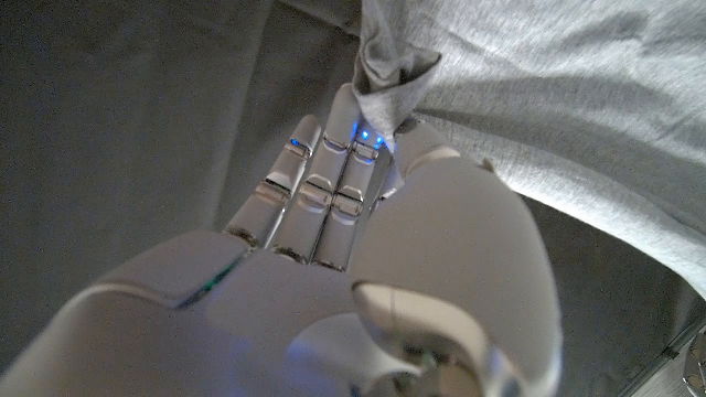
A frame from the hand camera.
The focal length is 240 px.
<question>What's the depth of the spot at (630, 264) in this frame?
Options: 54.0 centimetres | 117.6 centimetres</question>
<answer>54.0 centimetres</answer>
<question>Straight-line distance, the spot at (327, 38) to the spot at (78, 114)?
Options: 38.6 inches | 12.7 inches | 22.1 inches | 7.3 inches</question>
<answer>12.7 inches</answer>
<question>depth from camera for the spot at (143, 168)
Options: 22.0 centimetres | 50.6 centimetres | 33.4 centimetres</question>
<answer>33.4 centimetres</answer>
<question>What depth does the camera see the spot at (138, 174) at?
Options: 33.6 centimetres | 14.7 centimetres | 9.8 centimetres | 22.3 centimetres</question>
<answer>33.6 centimetres</answer>
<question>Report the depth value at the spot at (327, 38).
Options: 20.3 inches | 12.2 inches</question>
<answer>12.2 inches</answer>
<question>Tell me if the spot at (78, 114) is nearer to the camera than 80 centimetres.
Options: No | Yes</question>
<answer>Yes</answer>
